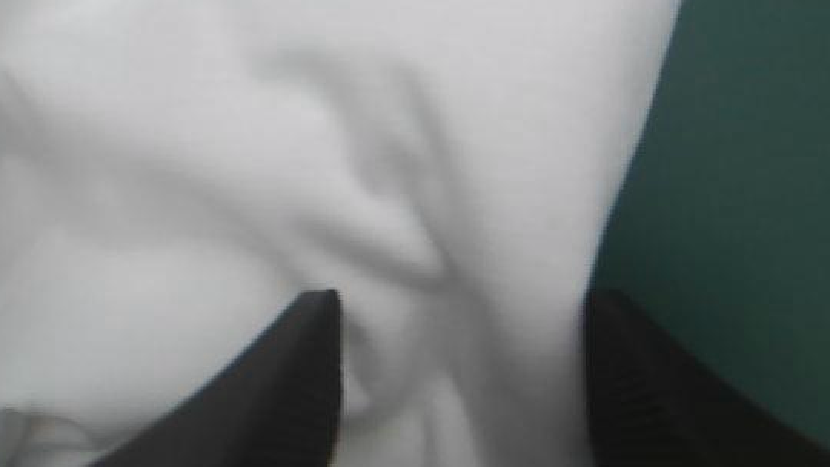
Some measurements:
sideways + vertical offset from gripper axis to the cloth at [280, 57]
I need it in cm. left: 3.6 centimetres, then up: 3.5 centimetres
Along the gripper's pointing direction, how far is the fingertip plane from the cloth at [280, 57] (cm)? around 5.1 centimetres
